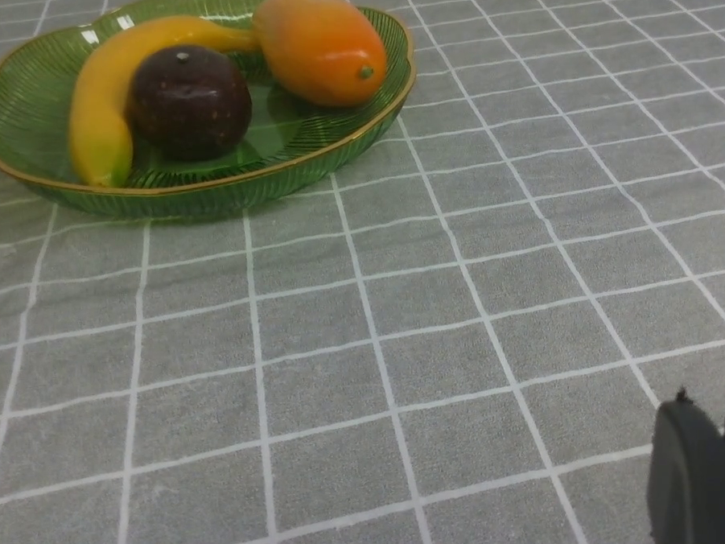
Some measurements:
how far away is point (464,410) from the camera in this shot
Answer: 272 millimetres
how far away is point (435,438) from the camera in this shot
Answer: 264 millimetres
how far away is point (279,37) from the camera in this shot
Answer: 432 millimetres
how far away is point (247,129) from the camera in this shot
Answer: 451 millimetres
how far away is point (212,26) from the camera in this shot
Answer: 482 millimetres
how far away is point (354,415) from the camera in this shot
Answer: 276 millimetres
